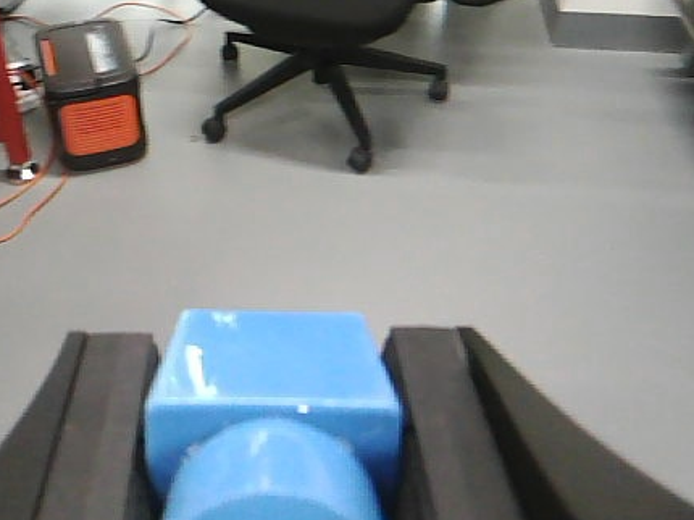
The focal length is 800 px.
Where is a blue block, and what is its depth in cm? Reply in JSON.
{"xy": [268, 433], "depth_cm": 9.1}
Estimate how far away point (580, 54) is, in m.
2.28
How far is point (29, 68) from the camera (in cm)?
214.2
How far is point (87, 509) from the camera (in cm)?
8.1
